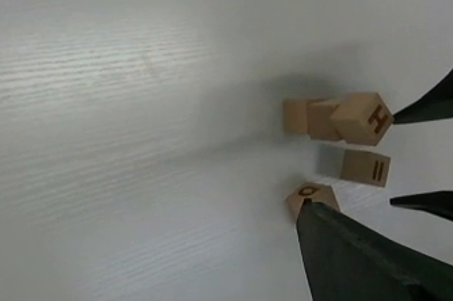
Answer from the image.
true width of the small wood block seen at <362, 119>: 4 centimeters
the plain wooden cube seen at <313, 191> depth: 47 centimeters
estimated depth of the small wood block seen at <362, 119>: 39 centimeters
